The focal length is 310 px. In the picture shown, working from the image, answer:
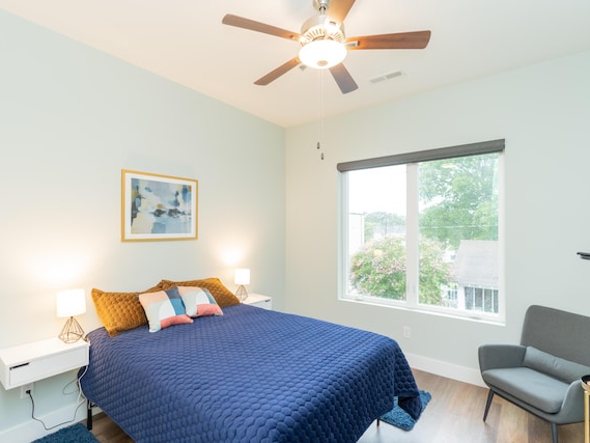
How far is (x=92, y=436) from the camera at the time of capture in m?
2.15

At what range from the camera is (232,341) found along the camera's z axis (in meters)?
2.11

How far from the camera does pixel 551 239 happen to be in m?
2.71

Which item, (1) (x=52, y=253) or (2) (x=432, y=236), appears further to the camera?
(2) (x=432, y=236)

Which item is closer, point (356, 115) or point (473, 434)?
point (473, 434)

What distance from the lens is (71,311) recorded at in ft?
6.92

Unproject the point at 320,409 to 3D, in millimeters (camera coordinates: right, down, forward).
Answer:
(117, 863, 1437)

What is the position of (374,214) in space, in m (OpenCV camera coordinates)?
(0.96, -0.09, 3.80)

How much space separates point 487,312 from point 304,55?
287cm

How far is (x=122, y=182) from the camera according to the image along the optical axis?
8.75 ft

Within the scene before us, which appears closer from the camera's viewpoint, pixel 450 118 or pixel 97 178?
pixel 97 178

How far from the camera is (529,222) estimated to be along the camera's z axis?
2798 millimetres

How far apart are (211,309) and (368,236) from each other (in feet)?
6.81

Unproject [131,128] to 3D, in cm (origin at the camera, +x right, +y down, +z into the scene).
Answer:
(-147, -83, 274)

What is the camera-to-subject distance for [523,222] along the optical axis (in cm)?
282

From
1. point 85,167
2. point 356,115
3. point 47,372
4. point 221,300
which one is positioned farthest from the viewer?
point 356,115

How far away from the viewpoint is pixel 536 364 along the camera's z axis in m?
2.42

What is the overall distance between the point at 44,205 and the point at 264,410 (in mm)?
2141

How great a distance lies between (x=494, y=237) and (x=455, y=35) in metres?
1.81

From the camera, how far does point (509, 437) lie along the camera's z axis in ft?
7.28

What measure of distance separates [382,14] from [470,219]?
208cm

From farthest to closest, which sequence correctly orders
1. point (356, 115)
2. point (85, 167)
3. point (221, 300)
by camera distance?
point (356, 115)
point (221, 300)
point (85, 167)

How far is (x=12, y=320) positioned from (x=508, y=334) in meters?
3.94
